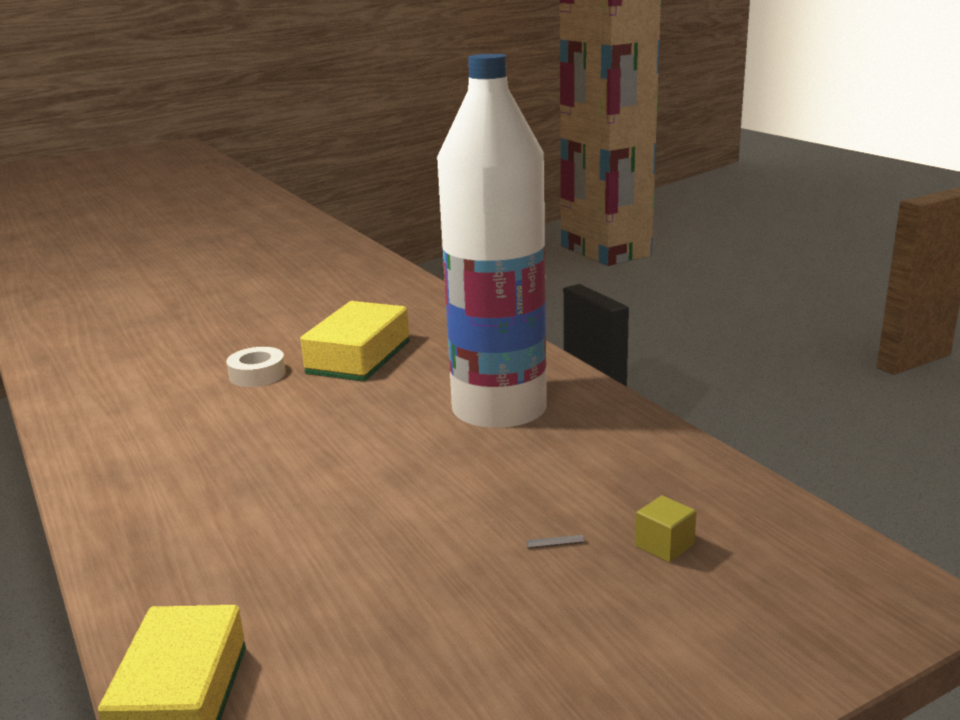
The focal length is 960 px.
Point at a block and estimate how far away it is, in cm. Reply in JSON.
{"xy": [665, 528], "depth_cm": 64.9}
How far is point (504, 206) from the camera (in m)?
0.767
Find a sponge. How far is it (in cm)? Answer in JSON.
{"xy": [355, 341], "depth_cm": 93.5}
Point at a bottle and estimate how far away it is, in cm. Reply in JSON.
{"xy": [494, 254], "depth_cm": 78.2}
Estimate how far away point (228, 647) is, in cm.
55.8
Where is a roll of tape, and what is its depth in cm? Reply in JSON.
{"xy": [256, 366], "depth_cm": 94.4}
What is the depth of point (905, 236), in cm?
271.4
